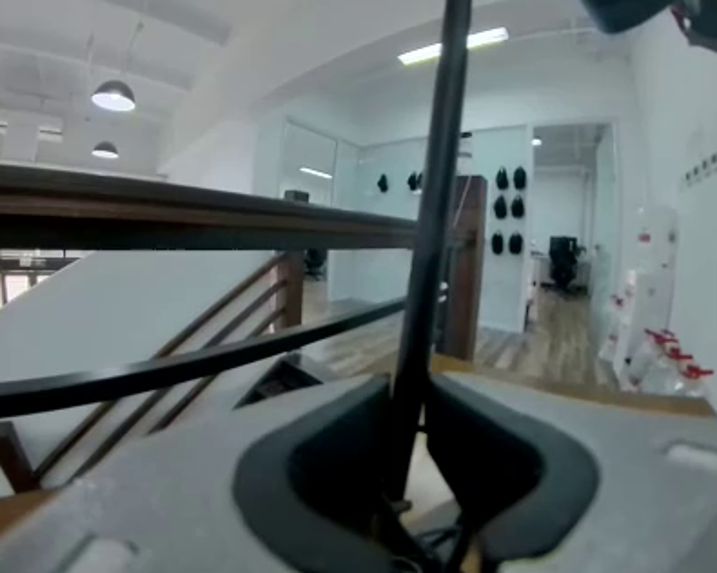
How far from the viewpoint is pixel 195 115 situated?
3.798 meters

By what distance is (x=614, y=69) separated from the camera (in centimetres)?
168.4

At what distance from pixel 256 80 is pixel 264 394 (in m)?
3.004

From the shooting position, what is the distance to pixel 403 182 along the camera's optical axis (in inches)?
147.27

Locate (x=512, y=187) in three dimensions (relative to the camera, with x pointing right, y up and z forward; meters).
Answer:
(1.805, 1.138, 2.752)

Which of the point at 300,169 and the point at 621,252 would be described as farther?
the point at 300,169

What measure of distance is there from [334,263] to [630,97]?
4.482 meters

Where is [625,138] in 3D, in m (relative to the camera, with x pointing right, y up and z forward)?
(2.829, 1.502, 1.816)

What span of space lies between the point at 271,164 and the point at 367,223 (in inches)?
124.74

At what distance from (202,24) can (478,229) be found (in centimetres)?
468.2

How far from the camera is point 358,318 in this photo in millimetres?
721

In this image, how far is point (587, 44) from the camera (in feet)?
5.809

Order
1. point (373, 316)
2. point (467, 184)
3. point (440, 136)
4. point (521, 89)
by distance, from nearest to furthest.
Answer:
1. point (440, 136)
2. point (373, 316)
3. point (467, 184)
4. point (521, 89)

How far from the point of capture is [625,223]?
1.967 m

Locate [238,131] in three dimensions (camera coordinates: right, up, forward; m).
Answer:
(-1.654, 1.983, 3.191)

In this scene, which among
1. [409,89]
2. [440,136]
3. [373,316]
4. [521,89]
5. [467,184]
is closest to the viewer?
[440,136]

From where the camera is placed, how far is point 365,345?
2.632 meters

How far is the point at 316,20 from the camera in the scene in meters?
1.736

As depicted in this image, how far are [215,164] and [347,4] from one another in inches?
118.52

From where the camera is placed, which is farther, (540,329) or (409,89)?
(409,89)

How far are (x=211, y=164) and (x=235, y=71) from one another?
145.2 cm

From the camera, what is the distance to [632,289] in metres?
1.455

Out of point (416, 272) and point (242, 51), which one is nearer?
point (416, 272)
